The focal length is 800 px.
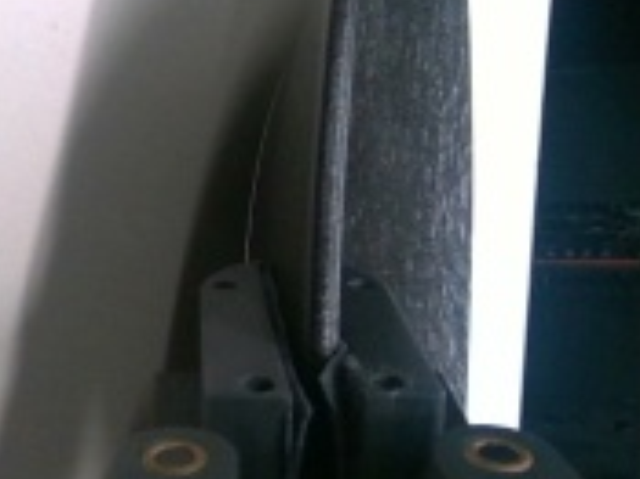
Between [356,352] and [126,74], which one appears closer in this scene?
[356,352]

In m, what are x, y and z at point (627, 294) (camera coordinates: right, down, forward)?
(0.671, 0.125, 1.857)

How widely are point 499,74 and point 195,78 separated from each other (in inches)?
12.60

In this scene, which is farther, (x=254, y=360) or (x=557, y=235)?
(x=557, y=235)

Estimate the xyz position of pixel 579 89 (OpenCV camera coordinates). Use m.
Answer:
(0.451, -0.264, 1.490)

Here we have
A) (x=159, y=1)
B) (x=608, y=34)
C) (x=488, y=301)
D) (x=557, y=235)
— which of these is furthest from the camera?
(x=557, y=235)

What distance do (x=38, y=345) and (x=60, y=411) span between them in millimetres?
11

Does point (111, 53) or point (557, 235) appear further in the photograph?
point (557, 235)

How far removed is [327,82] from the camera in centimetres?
9.5

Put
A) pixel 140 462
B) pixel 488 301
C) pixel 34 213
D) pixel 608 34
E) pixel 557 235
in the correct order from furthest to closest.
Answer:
pixel 557 235 → pixel 608 34 → pixel 488 301 → pixel 34 213 → pixel 140 462

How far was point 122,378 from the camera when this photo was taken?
0.122 meters

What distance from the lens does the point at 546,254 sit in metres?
1.969

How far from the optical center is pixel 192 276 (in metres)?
0.135

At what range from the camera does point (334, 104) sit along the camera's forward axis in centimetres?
9.4

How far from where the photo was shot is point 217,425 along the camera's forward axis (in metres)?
0.078

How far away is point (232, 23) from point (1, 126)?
69 millimetres

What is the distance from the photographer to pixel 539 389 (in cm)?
183.8

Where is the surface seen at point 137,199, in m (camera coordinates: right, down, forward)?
(-0.030, -0.007, 0.128)

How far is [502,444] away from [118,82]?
0.081 meters

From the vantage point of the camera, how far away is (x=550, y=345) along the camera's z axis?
1874mm

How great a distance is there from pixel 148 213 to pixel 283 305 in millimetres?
37

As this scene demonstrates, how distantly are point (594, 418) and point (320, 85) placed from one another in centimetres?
180.7

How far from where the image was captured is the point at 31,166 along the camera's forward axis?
0.105 meters
